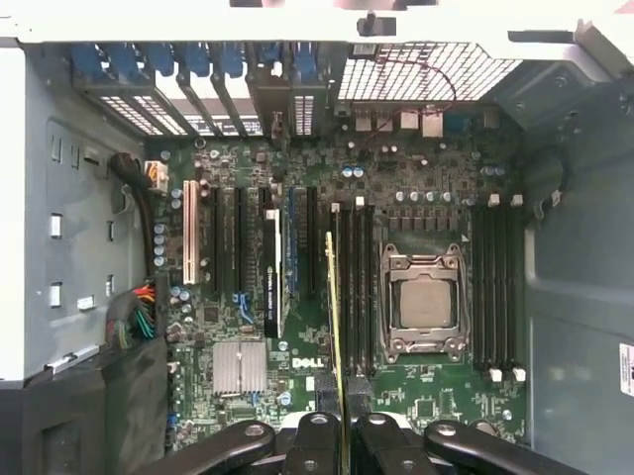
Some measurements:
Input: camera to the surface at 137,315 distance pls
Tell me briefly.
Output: Roughly 29.3 centimeters.
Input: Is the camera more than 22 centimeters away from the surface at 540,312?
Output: yes
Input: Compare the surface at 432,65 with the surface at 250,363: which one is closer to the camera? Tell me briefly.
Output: It looks like the surface at 432,65 is nearer.
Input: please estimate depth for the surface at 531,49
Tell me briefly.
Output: That's 21.0 centimeters.
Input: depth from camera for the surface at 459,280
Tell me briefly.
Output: Roughly 33.9 centimeters.
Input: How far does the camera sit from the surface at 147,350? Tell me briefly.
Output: Estimated at 27.5 centimeters.
